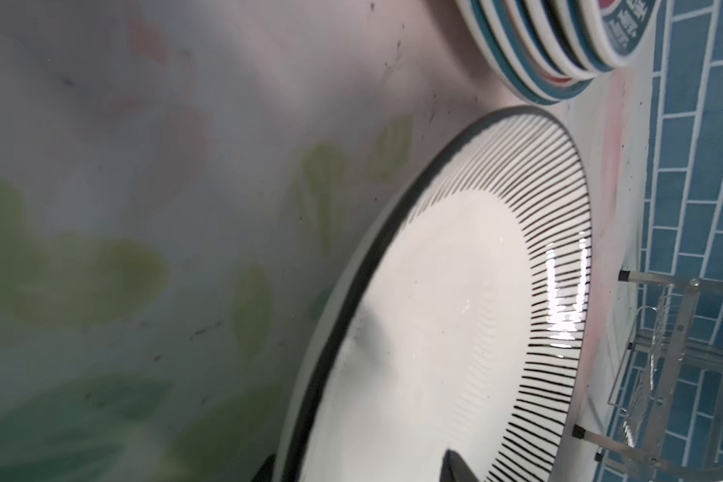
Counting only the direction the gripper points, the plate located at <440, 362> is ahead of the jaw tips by 5.2cm.
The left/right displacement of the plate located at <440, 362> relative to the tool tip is 3.5cm right.
